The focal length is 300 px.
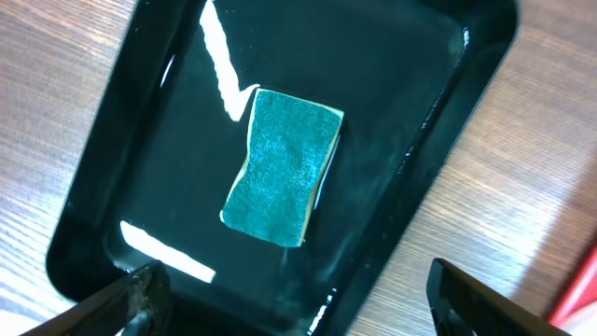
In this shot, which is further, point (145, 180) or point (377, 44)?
point (145, 180)

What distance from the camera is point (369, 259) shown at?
19.7cm

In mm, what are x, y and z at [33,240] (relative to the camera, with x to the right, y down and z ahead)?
(-202, 54, 228)

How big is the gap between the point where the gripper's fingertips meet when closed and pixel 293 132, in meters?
0.097

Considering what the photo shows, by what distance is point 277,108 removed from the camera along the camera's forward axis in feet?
0.567

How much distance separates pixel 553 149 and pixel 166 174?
10.39 inches

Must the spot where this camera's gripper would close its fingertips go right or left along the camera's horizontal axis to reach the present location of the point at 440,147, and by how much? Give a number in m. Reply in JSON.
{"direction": "right", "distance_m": 0.081}

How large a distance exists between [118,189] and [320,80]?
15.9 cm

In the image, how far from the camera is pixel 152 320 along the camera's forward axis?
0.283 ft

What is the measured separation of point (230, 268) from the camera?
221mm

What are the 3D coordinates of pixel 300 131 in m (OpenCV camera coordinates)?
(0.001, -0.022, 0.174)

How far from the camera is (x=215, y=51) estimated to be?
0.198 metres

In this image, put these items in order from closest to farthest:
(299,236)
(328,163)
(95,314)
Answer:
(95,314), (299,236), (328,163)

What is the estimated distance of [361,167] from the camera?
205 mm

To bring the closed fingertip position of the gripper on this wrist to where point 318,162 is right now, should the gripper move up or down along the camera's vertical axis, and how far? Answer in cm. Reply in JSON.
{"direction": "up", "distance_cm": 3.8}

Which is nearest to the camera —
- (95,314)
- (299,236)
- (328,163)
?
(95,314)

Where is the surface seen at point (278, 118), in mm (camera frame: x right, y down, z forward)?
(-12, -29, 174)

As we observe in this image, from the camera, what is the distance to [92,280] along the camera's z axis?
21.0 centimetres

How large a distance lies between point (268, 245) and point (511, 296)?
0.180 metres

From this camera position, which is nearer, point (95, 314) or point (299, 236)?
point (95, 314)

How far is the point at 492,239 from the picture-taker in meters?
0.211

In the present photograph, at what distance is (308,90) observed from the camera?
7.83 inches

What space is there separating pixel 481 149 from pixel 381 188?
7.2 centimetres

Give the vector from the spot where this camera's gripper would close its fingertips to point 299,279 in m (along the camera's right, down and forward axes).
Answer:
(0.002, 0.046, 0.124)

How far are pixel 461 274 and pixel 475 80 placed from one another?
0.129m

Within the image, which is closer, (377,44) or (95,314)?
(95,314)

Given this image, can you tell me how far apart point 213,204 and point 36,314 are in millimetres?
173
